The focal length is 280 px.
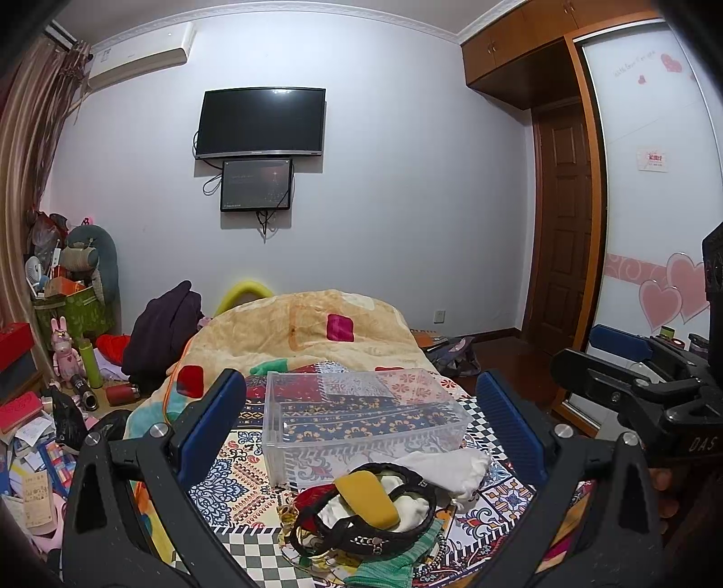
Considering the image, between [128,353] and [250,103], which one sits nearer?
[128,353]

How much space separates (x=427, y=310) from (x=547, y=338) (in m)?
1.068

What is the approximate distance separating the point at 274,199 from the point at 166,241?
71.2 centimetres

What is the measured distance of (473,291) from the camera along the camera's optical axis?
2022 mm

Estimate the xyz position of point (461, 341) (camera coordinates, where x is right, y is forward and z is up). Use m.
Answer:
(0.590, 1.570, -0.295)

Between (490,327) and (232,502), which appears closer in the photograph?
(232,502)

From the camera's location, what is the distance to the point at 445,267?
1.895 metres

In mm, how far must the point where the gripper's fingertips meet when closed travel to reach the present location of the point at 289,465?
217

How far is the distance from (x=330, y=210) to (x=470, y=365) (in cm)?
128.7

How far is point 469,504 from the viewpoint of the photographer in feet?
0.794

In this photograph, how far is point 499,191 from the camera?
1.882m

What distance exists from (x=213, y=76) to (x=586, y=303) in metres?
2.426

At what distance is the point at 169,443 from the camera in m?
0.060

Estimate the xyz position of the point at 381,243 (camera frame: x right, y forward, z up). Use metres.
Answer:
(0.118, 1.721, 0.307)

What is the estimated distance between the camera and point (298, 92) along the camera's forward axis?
4.179 feet

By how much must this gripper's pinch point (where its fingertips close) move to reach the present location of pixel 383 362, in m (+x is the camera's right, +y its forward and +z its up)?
(0.060, 0.619, -0.160)

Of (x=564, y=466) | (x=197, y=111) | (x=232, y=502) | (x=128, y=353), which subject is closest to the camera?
(x=564, y=466)

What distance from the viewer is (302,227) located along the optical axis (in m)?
1.561

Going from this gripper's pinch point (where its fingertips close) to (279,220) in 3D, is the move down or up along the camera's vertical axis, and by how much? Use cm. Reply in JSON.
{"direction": "up", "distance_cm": 44.7}

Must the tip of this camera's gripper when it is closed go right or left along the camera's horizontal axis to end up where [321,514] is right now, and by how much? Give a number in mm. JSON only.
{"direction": "left", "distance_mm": 37}

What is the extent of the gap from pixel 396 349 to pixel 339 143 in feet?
4.191

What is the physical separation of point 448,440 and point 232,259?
1512mm

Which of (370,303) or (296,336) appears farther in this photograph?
(370,303)

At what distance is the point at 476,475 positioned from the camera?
0.790 feet

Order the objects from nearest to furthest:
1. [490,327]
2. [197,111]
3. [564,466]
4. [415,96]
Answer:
[564,466] → [197,111] → [415,96] → [490,327]

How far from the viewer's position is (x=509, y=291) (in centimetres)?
214.2

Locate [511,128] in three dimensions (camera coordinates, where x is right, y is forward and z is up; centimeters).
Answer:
(126.4, 179.9, 138.5)
